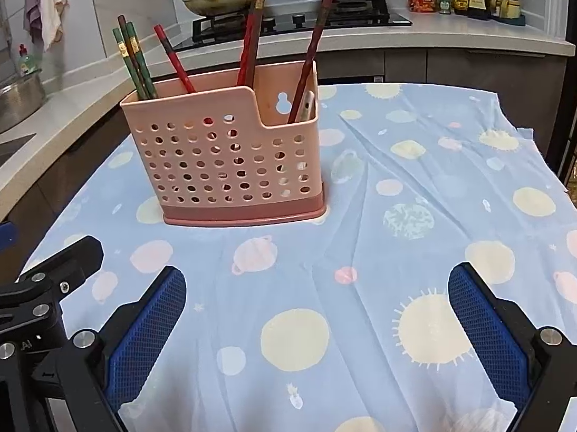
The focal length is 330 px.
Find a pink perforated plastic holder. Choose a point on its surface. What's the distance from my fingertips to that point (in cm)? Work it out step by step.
Where the fingertips would meet: pixel (320, 269), depth ≈ 12.9 cm
Pink perforated plastic holder: pixel (223, 156), depth ≈ 28.9 cm
Forward = object depth - fingertip depth = 28.9 - 12.9 = 16.0 cm
Right of the fingertips ≈ -8.7 cm
Down from the fingertips ≈ -5.7 cm
Total distance = √(forward² + right² + down²) = √(16.0² + (-8.7)² + (-5.7)²) = 19.1 cm
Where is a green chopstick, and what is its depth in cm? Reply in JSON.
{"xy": [130, 25], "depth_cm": 28.9}
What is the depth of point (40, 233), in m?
0.439
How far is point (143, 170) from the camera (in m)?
0.438
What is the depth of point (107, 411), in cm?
4.1
